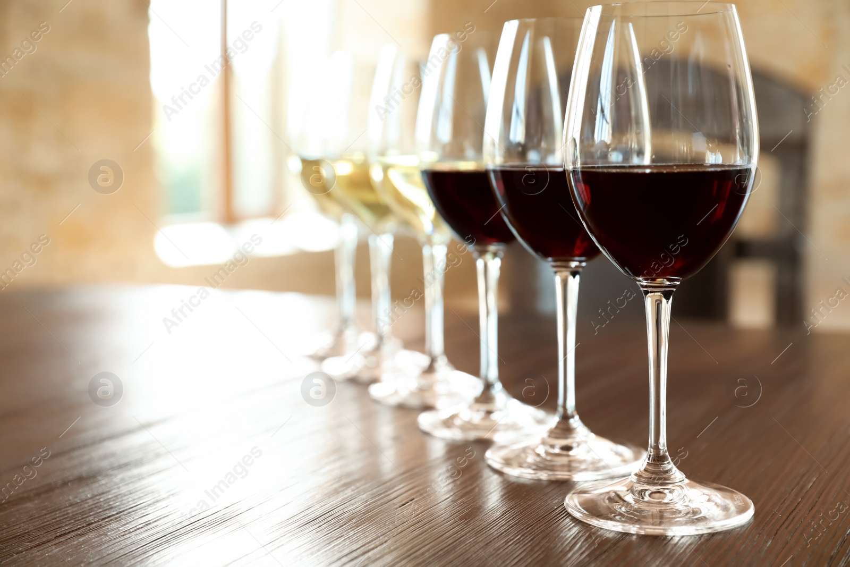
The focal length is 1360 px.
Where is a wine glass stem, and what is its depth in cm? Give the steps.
Location: (658, 388)
Edges: (658, 286), (658, 483)
Apparent size = 483 - 286 = 197 px
Real size ≈ 8.1 cm
Distance = focal length * real size / apparent size = 1360 * 8.1 / 197 = 55.9 cm
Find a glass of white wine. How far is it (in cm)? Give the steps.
Location: (423, 225)
Edges: (388, 43), (433, 405)
Apparent size = sqrt((433 - 388)^2 + (405 - 43)^2) = 365 px
Real size ≈ 21.1 cm
Distance = focal length * real size / apparent size = 1360 * 21.1 / 365 = 78.6 cm
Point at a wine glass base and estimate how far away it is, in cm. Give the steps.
Location: (661, 507)
Edges: (563, 503), (752, 510)
Apparent size = sqrt((752 - 563)^2 + (510 - 503)^2) = 189 px
Real size ≈ 7.6 cm
Distance = focal length * real size / apparent size = 1360 * 7.6 / 189 = 54.7 cm
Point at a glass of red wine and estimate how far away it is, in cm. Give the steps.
Location: (545, 229)
Edges: (525, 21), (569, 477)
Apparent size = sqrt((569 - 525)^2 + (477 - 21)^2) = 458 px
Real size ≈ 21.5 cm
Distance = focal length * real size / apparent size = 1360 * 21.5 / 458 = 63.8 cm
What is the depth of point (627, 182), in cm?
55.4
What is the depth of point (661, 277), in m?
0.566
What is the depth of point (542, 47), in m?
0.644
